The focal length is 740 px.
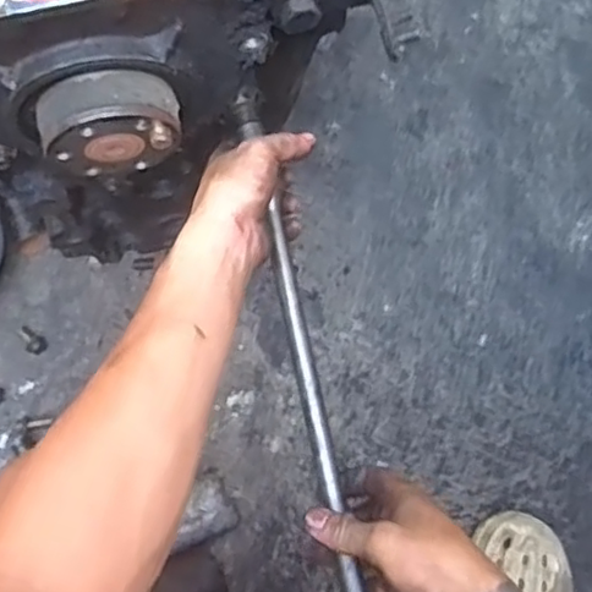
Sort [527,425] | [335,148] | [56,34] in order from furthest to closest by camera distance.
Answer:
[335,148]
[527,425]
[56,34]

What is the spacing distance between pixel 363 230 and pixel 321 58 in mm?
263

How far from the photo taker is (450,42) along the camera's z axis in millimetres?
989

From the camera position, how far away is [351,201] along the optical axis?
925mm

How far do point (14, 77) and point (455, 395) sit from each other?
574 mm

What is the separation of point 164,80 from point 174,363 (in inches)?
7.83

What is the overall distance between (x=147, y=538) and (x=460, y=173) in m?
0.665

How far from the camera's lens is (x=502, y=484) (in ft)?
2.651

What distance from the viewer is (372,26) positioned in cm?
99.1

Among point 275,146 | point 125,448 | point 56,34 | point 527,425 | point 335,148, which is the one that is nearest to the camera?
point 125,448

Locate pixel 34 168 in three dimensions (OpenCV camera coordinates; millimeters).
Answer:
(-232, -116, 666)

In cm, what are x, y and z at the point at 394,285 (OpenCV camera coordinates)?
(11.9, -1.4, 88.9)

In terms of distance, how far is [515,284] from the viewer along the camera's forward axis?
87.4 centimetres

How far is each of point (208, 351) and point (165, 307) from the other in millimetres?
36

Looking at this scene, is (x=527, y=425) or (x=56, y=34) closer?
(x=56, y=34)

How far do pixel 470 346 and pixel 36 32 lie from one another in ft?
1.938

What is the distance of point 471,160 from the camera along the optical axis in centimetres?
93.0

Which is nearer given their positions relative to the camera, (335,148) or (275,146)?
(275,146)

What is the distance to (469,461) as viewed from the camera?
816mm

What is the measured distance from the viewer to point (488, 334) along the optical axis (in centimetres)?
85.8

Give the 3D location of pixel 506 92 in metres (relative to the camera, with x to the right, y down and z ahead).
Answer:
(0.281, -0.272, 0.960)

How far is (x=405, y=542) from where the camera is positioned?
445 mm

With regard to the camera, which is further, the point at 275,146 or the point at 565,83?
the point at 565,83
